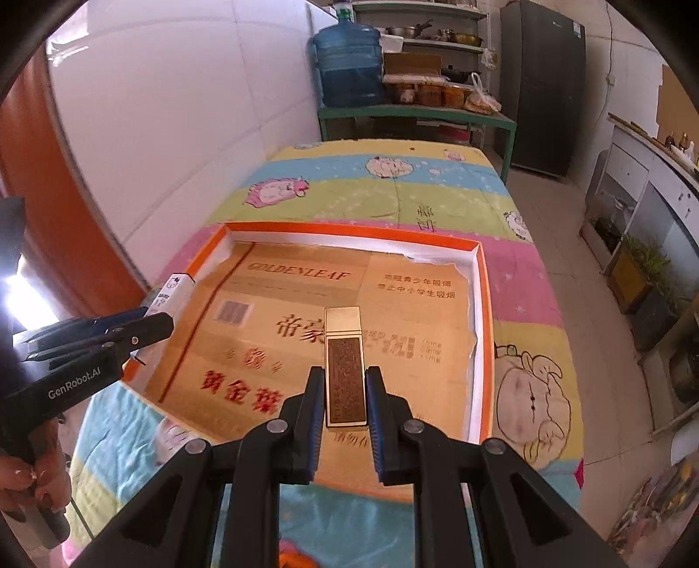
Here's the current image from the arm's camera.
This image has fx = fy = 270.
Input: the spot at pixel (451, 146) vs the spot at pixel (401, 343), which is further away
Use a full sentence.
Output: Out of the spot at pixel (451, 146) and the spot at pixel (401, 343), the one further from the camera is the spot at pixel (451, 146).
Input: What's the additional depth of the spot at pixel (202, 185) compared with the spot at pixel (397, 478)? Answer in cm. Use a full sentence.
Output: The spot at pixel (202, 185) is more remote from the camera than the spot at pixel (397, 478) by 31.3 cm.
Input: Depth estimate for the spot at pixel (295, 466), please. Answer in cm. Use a full sentence.
Output: Seen from the camera, the spot at pixel (295, 466) lies at a depth of 6.6 cm.
